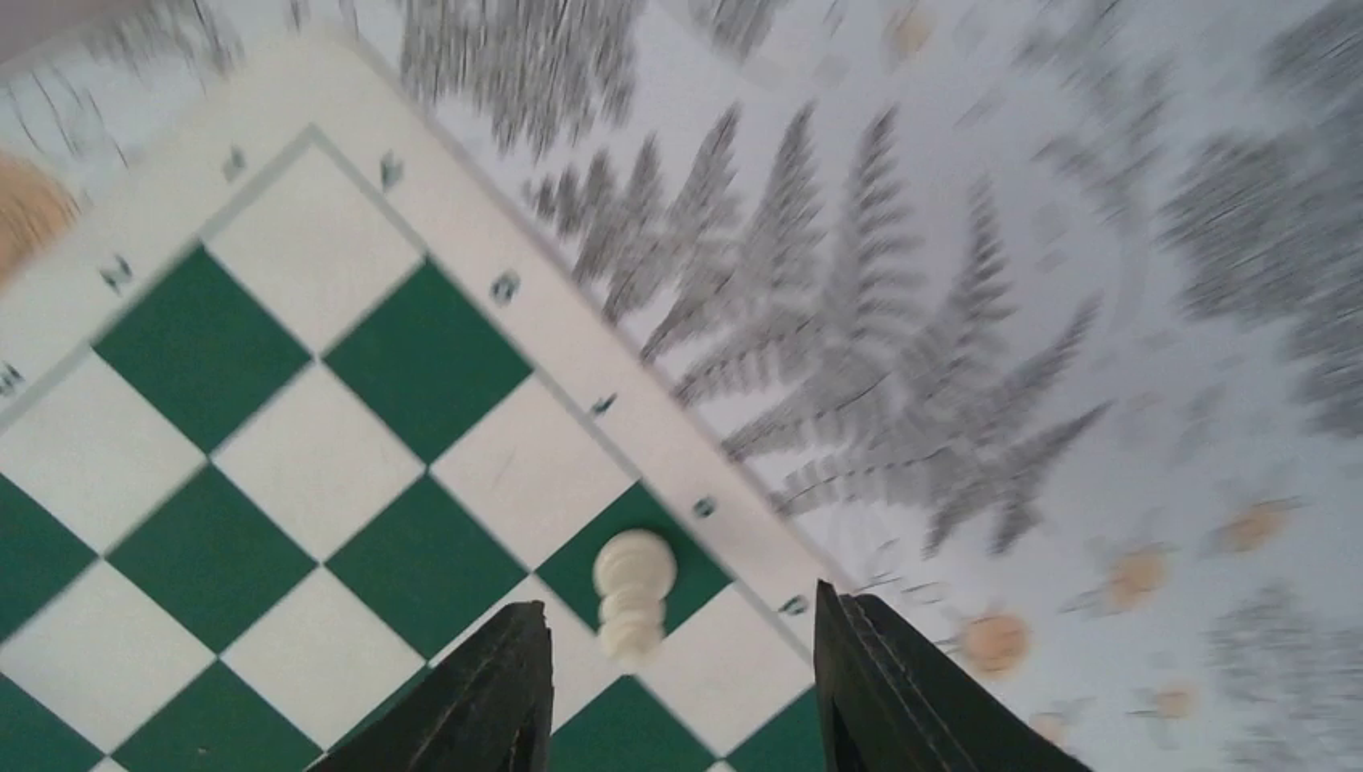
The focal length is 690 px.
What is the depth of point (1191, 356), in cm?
18.0
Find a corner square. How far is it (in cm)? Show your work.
Pixel: (423, 361)
Endpoints: (376, 308), (478, 417)
Apparent span = sqrt((478 - 376)^2 + (417 - 308)^2) = 149 px
Actual span ≈ 3.5 cm
Distance = focal length * actual span / apparent span = 690 * 3.5 / 149 = 16.2 cm
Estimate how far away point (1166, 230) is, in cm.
17.5
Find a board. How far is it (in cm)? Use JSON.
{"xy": [343, 433], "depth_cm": 16.8}
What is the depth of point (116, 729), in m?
0.18
